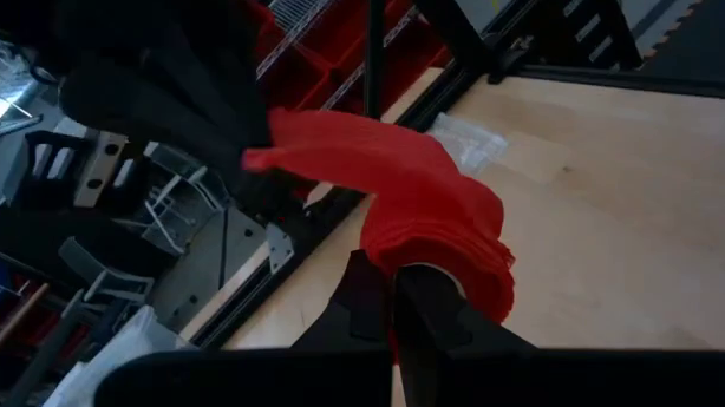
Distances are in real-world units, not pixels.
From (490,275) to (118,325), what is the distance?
11.979ft

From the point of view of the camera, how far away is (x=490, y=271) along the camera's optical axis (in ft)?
0.327

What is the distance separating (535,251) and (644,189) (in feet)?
0.292

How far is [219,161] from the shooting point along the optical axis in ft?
0.438

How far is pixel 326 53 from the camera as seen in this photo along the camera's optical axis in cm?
191.1

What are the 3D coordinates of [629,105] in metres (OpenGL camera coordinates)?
(0.237, 0.087, -0.335)

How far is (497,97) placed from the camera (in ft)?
1.625

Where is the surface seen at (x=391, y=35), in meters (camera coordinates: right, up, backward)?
(0.136, 0.791, -1.801)

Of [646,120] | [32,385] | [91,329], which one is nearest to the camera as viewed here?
[646,120]

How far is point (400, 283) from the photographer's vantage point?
3.36 inches

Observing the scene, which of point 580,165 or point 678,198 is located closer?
point 678,198

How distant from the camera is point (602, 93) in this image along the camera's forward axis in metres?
0.366

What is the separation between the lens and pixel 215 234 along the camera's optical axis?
4.164 m

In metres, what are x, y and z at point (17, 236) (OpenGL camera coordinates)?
(-2.980, -0.286, -3.255)

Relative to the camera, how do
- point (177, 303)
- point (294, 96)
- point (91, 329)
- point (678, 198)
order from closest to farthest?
1. point (678, 198)
2. point (294, 96)
3. point (91, 329)
4. point (177, 303)

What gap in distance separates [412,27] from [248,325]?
170.4 cm

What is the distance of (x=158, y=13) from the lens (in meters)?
0.133

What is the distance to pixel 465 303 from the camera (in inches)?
2.90

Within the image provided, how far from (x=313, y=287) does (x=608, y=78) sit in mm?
418

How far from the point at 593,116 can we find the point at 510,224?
0.132 meters

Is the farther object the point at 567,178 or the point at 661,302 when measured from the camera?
the point at 567,178

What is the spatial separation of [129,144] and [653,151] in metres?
0.354

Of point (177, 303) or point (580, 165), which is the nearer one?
point (580, 165)
